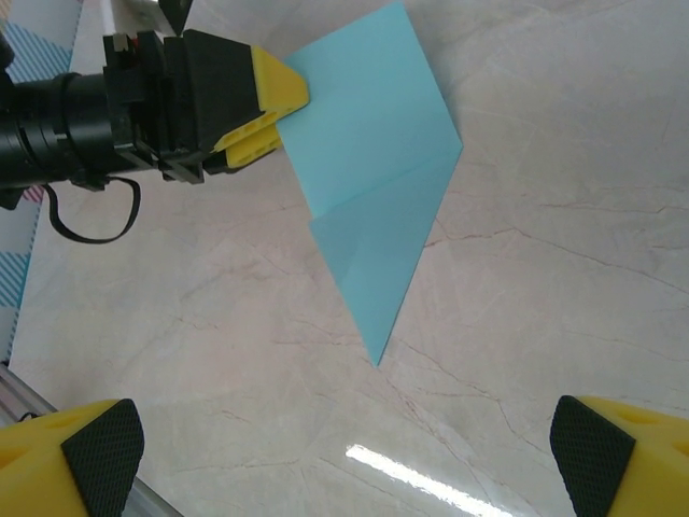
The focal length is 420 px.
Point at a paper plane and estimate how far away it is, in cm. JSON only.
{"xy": [376, 183], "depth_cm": 25.8}
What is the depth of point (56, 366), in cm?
52.9
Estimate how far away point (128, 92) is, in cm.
20.3
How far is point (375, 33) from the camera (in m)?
0.250
